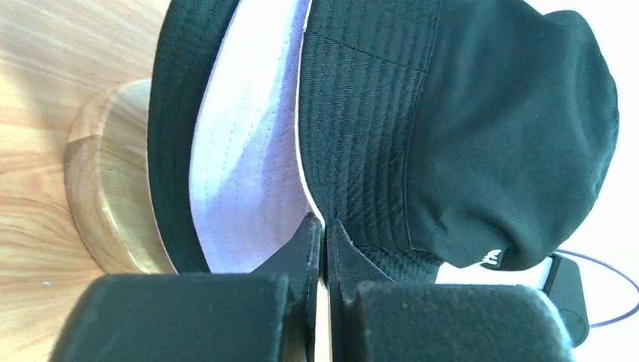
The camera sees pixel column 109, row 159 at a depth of 17.9 cm.
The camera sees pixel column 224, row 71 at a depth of 13.2 cm.
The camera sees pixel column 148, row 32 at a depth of 25.8 cm.
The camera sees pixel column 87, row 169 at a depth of 17.2 cm.
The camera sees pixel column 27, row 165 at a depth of 14.6 cm.
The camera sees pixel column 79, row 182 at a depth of 16.7 cm.
